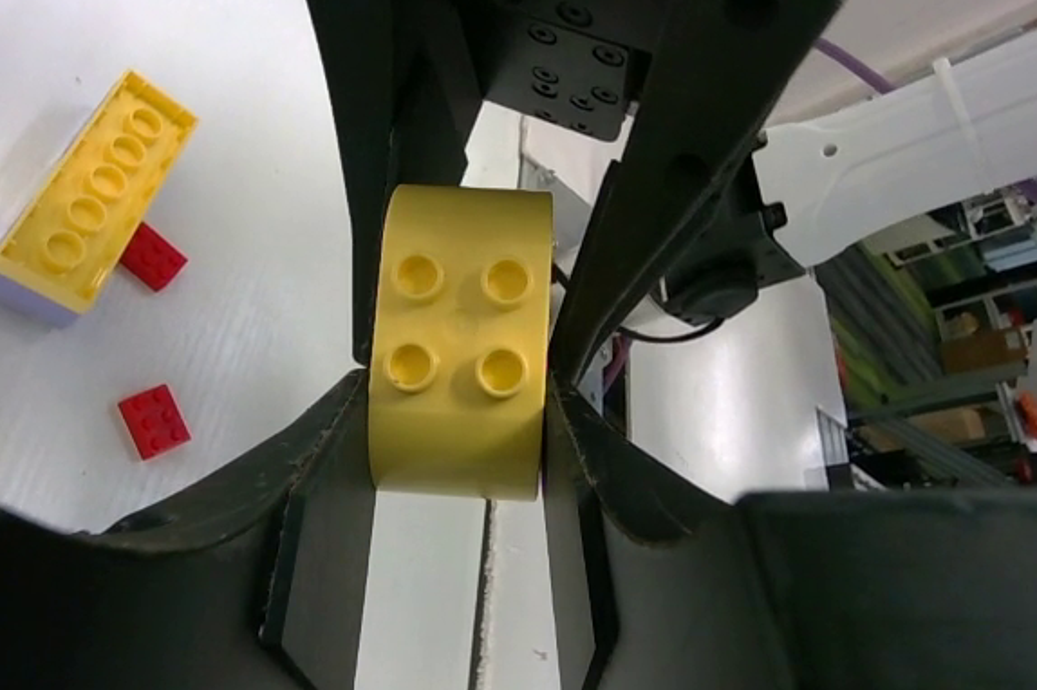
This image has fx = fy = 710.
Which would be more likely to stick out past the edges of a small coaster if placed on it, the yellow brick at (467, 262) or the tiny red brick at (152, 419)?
The yellow brick.
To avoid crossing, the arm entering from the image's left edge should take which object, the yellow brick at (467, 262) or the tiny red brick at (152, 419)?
The tiny red brick.
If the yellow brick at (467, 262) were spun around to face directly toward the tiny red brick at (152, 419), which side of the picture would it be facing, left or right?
Left.
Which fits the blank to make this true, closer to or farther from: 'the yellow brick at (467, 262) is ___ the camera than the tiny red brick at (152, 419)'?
Closer to.
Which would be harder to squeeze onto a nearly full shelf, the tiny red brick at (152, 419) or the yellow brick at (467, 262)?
The yellow brick.
